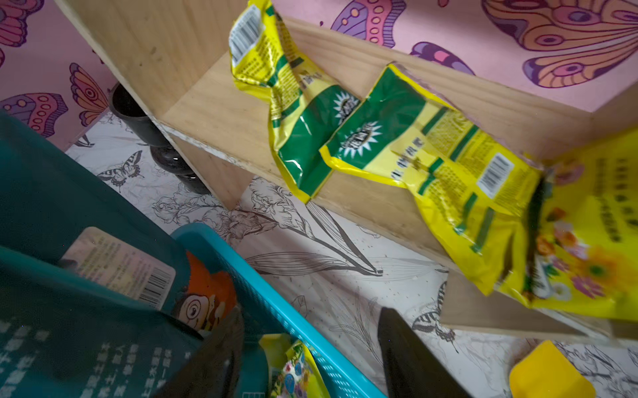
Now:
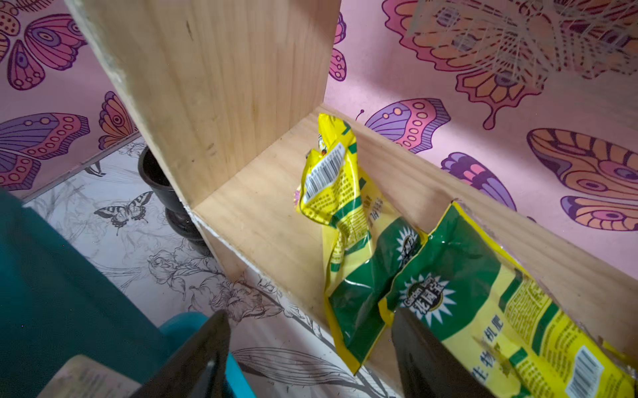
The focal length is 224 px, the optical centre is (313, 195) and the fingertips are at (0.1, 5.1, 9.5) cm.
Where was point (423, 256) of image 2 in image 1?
[361, 113]
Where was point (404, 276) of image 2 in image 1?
[344, 131]
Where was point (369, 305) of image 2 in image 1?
[312, 152]
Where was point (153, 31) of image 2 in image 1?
out of view
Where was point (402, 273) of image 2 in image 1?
[341, 128]
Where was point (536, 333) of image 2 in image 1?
[456, 148]
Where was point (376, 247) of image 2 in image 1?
[310, 103]
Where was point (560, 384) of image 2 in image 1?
[471, 179]
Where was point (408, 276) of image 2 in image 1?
[348, 130]
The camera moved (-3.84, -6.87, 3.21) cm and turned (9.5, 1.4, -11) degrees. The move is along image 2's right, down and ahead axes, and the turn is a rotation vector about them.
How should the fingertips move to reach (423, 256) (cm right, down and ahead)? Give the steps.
In image 1: (361, 113)
Lens distortion: small, but non-square pixels can throw off triangulation
Depth by eye ~ 17.0 cm
Right of the camera ~ 8.4 cm
Down from the camera ~ 4.4 cm
From the fingertips = (right, down, depth) - fingertips = (8.4, 4.4, 17.0) - (0.1, 5.1, 9.5) = (8.3, -0.7, 7.5) cm
Would closing now pinch that exact spot? no
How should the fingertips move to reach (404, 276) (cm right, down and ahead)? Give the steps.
In image 1: (344, 131)
Lens distortion: small, but non-square pixels can throw off triangulation
Depth by eye ~ 16.3 cm
Right of the camera ~ 6.6 cm
Down from the camera ~ 5.6 cm
From the fingertips = (right, down, depth) - fingertips = (6.6, 5.6, 16.3) - (0.1, 5.1, 9.5) = (6.5, 0.5, 6.8) cm
Would closing now pinch that exact spot? no
